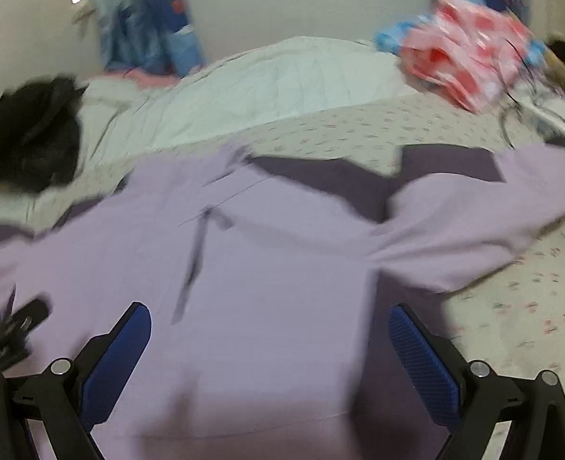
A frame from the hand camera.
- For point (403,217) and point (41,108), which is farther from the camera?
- It's point (41,108).
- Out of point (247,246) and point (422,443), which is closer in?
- Point (422,443) is closest.
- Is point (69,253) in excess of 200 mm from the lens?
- Yes.
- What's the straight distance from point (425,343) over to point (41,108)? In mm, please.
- About 915 mm.
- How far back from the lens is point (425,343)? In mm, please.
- I'd estimate 82 mm.
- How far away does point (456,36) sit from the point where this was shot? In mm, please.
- 458 mm from the camera.
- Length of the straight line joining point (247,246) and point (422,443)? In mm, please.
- Roughly 251 mm.
